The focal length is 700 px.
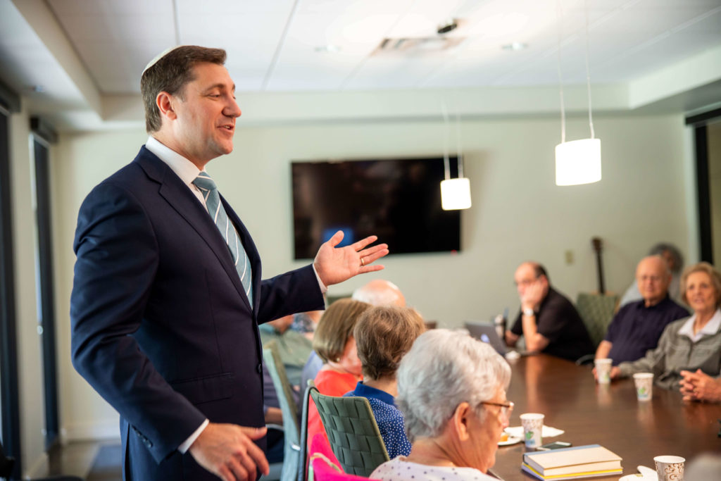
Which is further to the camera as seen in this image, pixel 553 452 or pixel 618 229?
pixel 618 229

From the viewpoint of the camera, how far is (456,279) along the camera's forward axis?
20.0 ft

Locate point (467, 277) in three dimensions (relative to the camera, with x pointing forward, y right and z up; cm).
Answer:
(612, 94, -32)

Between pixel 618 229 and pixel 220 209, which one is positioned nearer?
pixel 220 209

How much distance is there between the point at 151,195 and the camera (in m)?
1.30

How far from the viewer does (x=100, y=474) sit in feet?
15.3

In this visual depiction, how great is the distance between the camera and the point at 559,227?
6191 millimetres

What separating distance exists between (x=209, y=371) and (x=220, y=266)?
20 centimetres

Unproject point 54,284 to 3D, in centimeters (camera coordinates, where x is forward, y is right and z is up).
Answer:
(560, -246, -36)

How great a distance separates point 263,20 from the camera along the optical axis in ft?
12.1

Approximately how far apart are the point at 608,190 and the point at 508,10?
2.98 metres

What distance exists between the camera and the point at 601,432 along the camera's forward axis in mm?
2287

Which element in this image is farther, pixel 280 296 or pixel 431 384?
pixel 280 296

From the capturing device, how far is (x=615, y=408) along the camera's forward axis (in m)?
2.67

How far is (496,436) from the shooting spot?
1.41m

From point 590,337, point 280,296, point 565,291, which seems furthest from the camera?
point 565,291

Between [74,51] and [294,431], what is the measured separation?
268cm

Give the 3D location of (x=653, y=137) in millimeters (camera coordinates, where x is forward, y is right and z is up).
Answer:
(6246, 2635, 924)

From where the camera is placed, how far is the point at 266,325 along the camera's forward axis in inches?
164

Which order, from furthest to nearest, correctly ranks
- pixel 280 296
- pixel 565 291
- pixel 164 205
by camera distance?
1. pixel 565 291
2. pixel 280 296
3. pixel 164 205

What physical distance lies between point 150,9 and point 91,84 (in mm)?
1607

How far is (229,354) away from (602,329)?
15.0 feet

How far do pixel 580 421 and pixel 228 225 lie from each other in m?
1.58
